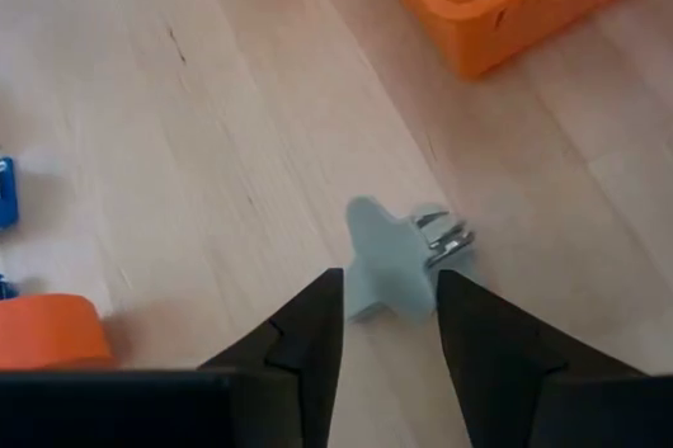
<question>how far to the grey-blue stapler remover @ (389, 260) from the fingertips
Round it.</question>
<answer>The fingertips are 4 centimeters from the grey-blue stapler remover @ (389, 260).</answer>
